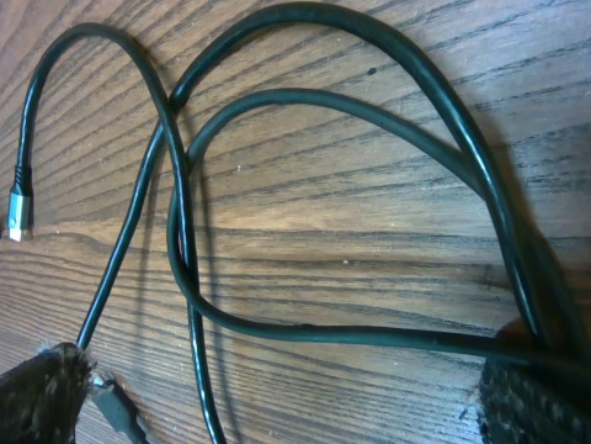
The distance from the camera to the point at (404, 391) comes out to 11.2 cm.
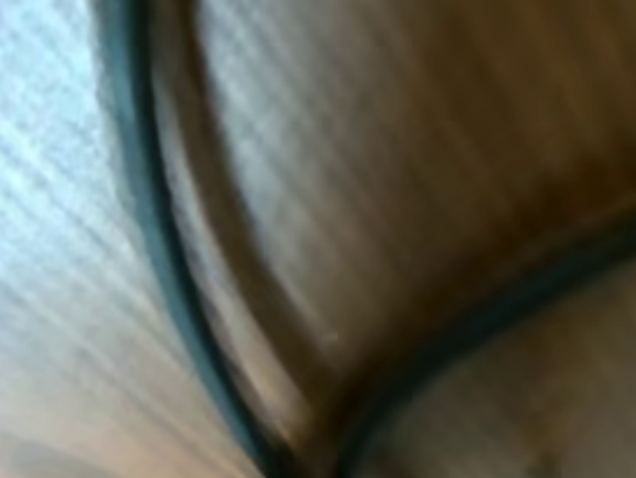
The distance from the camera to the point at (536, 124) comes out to 5.9 cm.
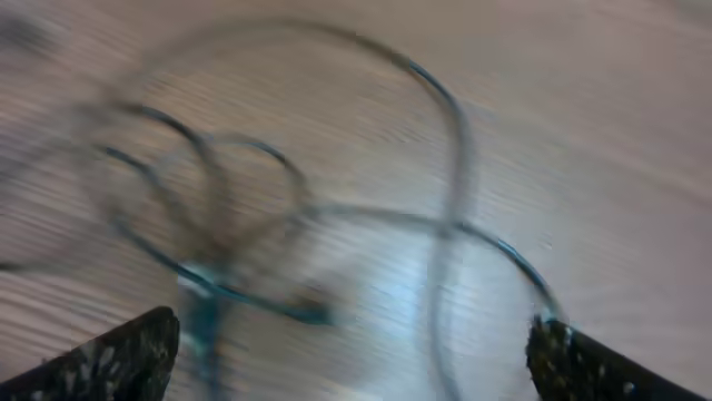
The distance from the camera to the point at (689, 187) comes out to 27.6 cm.
